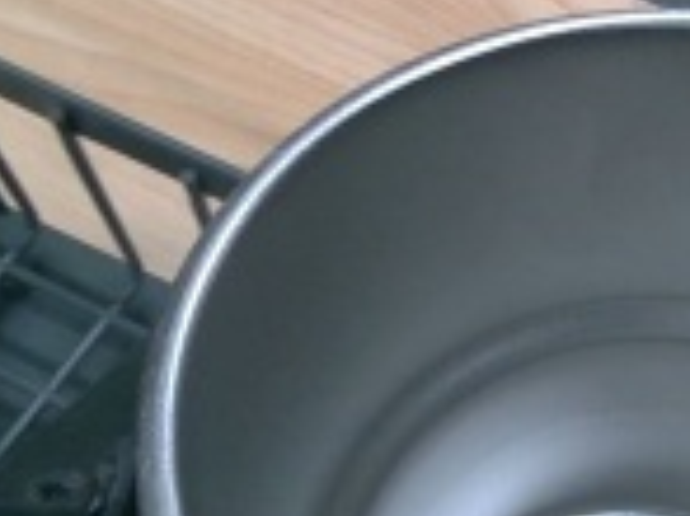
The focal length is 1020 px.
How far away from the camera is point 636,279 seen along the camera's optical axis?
9.9 centimetres

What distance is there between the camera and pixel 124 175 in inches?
12.28

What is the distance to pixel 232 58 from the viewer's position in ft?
1.09

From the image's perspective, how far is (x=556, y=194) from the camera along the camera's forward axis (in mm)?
92

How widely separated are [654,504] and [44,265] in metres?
0.17

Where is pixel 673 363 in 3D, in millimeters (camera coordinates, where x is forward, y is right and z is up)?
(107, 36, -12)

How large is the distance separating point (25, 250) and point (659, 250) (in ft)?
0.59

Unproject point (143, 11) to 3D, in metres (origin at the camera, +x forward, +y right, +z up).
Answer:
(0.346, -0.060, 0.077)

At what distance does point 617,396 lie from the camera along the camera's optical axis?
0.363 feet

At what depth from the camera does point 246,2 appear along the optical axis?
345 millimetres

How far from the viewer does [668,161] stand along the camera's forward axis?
0.09m

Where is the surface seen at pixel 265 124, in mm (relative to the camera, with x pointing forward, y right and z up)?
(318, -21, 40)

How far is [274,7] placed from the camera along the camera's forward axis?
0.34 m

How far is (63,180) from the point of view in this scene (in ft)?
1.02
